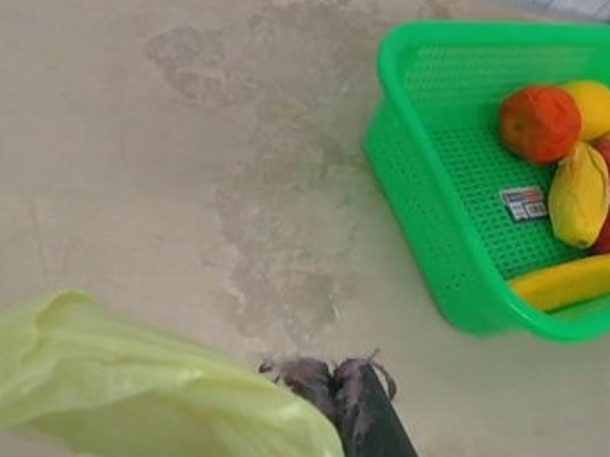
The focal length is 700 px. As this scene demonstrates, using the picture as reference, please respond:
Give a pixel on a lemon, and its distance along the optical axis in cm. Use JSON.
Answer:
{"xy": [594, 106], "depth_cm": 65.9}

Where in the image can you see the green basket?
[439,159]

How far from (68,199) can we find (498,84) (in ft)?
1.292

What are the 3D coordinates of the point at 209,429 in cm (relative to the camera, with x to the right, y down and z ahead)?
(-1.1, 2.3, 8.5)

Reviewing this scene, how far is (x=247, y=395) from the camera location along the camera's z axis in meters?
0.084

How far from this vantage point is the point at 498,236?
0.594 meters

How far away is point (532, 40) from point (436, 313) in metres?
0.266

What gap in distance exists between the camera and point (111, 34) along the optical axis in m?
0.524

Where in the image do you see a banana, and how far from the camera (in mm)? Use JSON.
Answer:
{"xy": [577, 281], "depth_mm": 566}

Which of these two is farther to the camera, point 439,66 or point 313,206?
point 439,66

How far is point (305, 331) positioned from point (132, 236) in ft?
0.427

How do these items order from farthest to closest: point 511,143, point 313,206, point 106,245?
point 511,143 → point 313,206 → point 106,245

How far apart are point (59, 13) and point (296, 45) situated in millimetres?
201

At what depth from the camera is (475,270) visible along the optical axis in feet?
1.450

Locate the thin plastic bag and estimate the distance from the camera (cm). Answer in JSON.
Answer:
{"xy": [98, 409], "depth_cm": 8.7}

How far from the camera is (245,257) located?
1.585ft

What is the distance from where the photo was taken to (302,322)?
0.478m

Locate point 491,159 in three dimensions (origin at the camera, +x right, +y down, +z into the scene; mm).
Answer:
(173, -64, 639)

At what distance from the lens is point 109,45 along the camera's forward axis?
0.518 m

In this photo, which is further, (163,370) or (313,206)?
(313,206)

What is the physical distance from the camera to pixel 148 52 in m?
0.531
